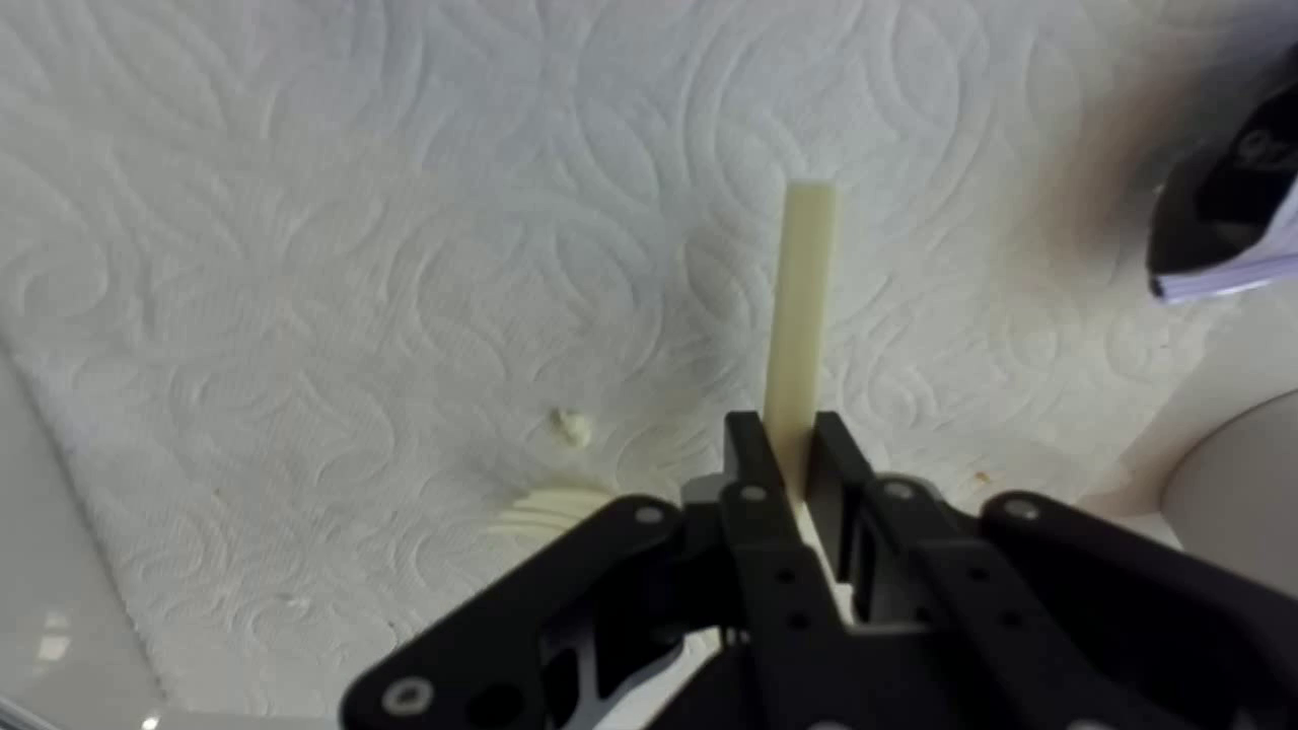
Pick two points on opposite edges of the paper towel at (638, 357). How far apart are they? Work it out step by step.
Actual size ≈ 28.5 cm
Edge pixels: (16, 357), (1198, 357)
Size in pixels = 1198 − 16 = 1182 px
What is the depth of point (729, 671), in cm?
8.9
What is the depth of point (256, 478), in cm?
19.6
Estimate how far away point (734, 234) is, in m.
0.16
